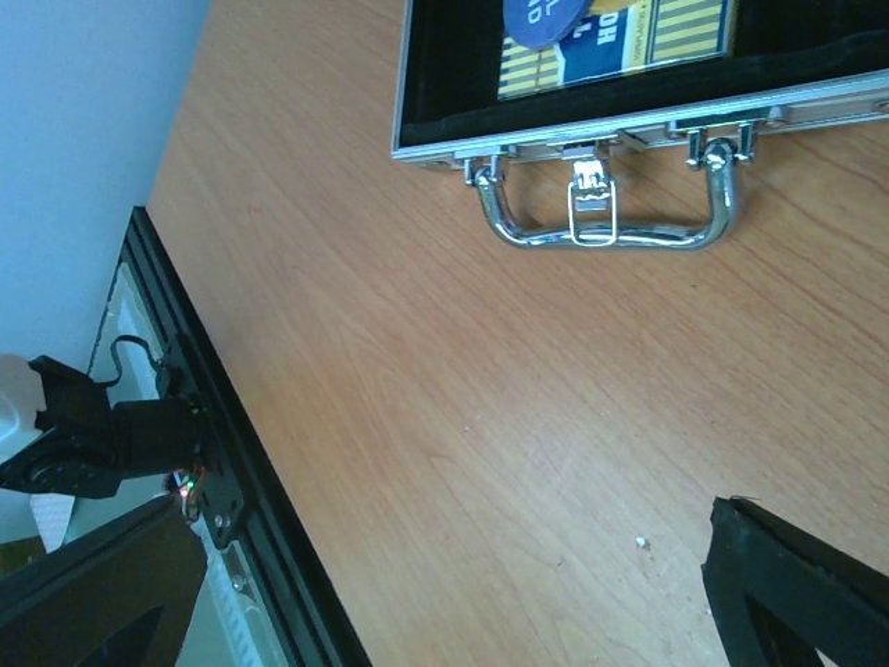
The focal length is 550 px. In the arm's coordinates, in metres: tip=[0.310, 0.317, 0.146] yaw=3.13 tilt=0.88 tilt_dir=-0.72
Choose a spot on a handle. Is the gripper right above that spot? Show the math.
Handle: pixel (604, 229)
Where the gripper would land: (708, 452)
Offset right in the image ≈ -0.031 m
Offset up in the image ≈ 0.084 m
Image right, in the arm's axes = (cos(yaw), sin(yaw)) = (cos(3.13), sin(3.13)) = (-1.000, 0.012)
Image up, in the arm's axes = (-sin(yaw), cos(yaw)) = (-0.012, -1.000)
Move = offset right · image right + offset up · image up = -0.031 · (-1.000, 0.012) + 0.084 · (-0.012, -1.000) = (0.030, -0.084) m
Target = tip + move = (0.310, 0.317) + (0.030, -0.084) = (0.340, 0.233) m
Distance to move = √(0.030² + (-0.084)²) = 0.089 m
Lined up (within 0.02 m)? 0.089 ≥ 0.02, so no
